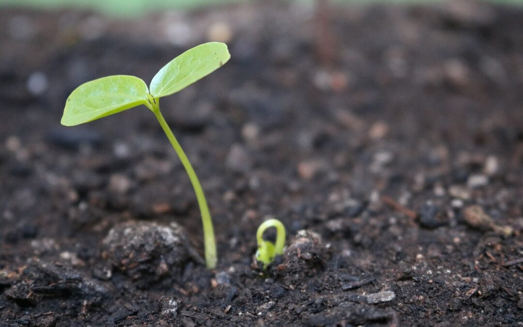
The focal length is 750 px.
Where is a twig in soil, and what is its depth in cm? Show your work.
Pixel: (398, 207)
Endpoints: (381, 196), (416, 216)
Apparent size = √((416 − 381)² + (216 − 196)²) = 40 px
Real size ≈ 1.3 cm
Depth = focal length × real size / apparent size = 750 × 1.3 / 40 = 24.4 cm
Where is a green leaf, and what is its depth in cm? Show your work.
Pixel: (104, 99)
Endpoints: (62, 116), (145, 84)
Apparent size = √((145 − 62)² + (116 − 84)²) = 89 px
Real size ≈ 2.3 cm
Depth = focal length × real size / apparent size = 750 × 2.3 / 89 = 19.4 cm
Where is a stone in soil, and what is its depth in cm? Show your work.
Pixel: (148, 249)
Endpoints: (102, 246), (196, 253)
Apparent size = √((196 − 102)² + (253 − 246)²) = 94 px
Real size ≈ 2.8 cm
Depth = focal length × real size / apparent size = 750 × 2.8 / 94 = 22.3 cm
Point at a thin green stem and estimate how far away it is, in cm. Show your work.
Pixel: (195, 184)
Endpoints: (158, 100), (214, 266)
Apparent size = √((214 − 158)² + (266 − 100)²) = 175 px
Real size ≈ 5.1 cm
Depth = focal length × real size / apparent size = 750 × 5.1 / 175 = 21.9 cm
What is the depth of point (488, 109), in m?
0.307
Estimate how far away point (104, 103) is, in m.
0.196
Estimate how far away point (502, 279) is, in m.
0.212
